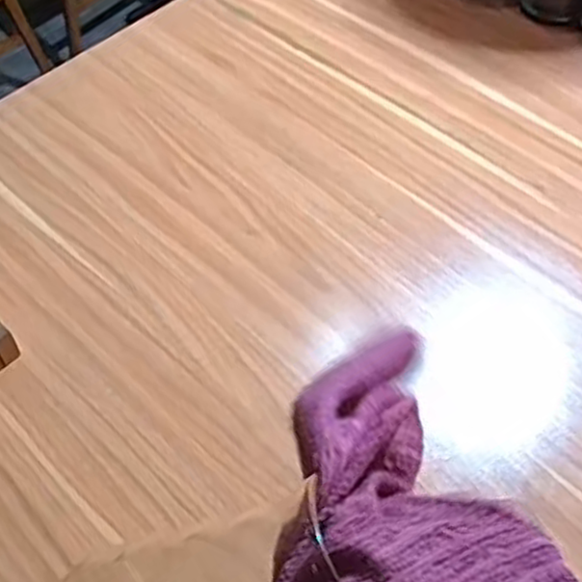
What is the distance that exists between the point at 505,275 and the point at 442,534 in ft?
1.773

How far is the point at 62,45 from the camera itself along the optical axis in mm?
2482

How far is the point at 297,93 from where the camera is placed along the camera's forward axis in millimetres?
881

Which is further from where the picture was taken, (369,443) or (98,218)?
(98,218)

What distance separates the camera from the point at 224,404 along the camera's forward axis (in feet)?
2.088

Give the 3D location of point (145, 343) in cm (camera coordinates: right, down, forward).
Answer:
(-13.3, 4.8, 67.0)

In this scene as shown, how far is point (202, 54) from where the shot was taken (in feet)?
3.003

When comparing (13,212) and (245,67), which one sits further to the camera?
(245,67)

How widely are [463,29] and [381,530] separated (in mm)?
849

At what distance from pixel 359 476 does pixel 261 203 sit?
1.829ft

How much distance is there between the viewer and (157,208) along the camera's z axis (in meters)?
0.766

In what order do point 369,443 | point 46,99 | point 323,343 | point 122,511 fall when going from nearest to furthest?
point 369,443, point 122,511, point 323,343, point 46,99

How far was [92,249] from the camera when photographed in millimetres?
735

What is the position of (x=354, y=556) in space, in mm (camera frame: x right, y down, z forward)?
(18, 77, 215)

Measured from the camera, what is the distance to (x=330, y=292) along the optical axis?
717mm

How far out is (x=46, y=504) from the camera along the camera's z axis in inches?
22.52

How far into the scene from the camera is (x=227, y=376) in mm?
654

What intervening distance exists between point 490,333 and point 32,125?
21.25 inches

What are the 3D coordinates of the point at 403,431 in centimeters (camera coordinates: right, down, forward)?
(4.1, 5.2, 27.9)

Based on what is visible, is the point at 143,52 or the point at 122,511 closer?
the point at 122,511

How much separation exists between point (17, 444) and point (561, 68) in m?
0.731

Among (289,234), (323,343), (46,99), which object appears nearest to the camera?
(323,343)

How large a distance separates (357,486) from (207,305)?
0.465 m
